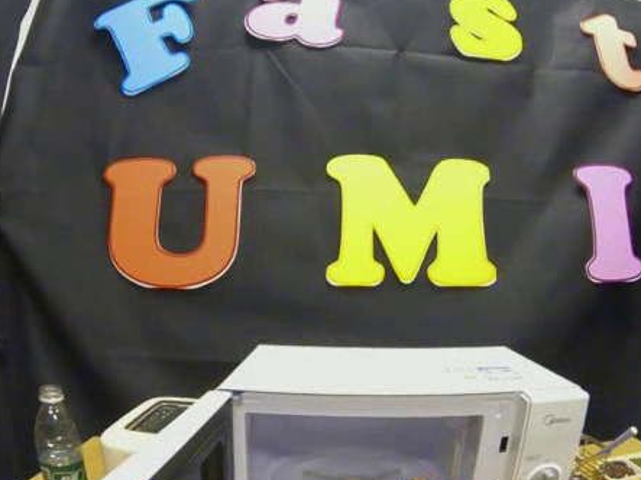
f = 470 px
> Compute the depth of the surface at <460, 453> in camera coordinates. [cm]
Roughly 47.0 centimetres from the viewpoint.
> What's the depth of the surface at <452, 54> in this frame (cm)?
I'd estimate 93.6 centimetres.
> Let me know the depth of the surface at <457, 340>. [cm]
Approximately 84.3 centimetres.
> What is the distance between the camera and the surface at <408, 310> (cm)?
It's 85.8 centimetres away.
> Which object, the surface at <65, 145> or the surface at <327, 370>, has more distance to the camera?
Probably the surface at <65, 145>.
